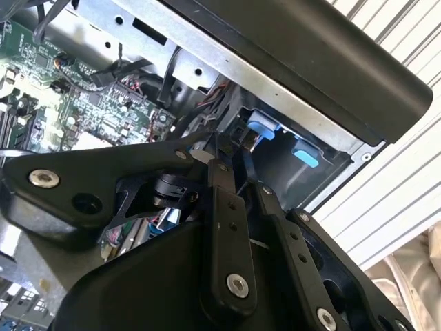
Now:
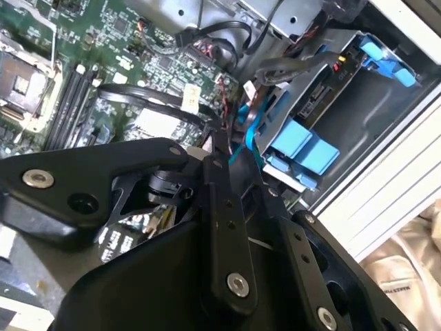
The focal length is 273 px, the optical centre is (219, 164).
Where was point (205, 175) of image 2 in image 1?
on the gripper
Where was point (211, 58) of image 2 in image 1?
[141, 95]
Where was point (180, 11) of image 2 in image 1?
[107, 43]
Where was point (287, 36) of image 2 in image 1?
[195, 88]
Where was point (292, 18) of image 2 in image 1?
[197, 70]
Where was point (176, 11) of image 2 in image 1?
[102, 43]
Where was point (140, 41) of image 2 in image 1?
[65, 76]
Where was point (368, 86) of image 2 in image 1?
hidden
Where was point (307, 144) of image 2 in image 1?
hidden
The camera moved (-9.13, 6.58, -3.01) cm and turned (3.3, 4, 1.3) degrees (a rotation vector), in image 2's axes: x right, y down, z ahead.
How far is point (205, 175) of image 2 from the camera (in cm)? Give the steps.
Same point in image 1: it moves with the camera, so can't triangulate
Depth by eye ~ 10.4 cm
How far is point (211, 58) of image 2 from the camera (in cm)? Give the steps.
Same point in image 1: (141, 95)
Lens distortion: small
Corrected for the turn = (141, 95) rotated by (-3.3, -4, -1.3) degrees = (120, 112)
Disparity in x = 120 - 211 = -91 px
Pixels from centre = 120 - 219 = -99 px
Depth = (focal length * move right - pixels from centre * move ahead) / disparity = (273 * (-9.13) - (-99) * (-3.01)) / (-91) = (-2492.49 - 297.99) / (-91) = -2790.48 / (-91) = 30.7 cm
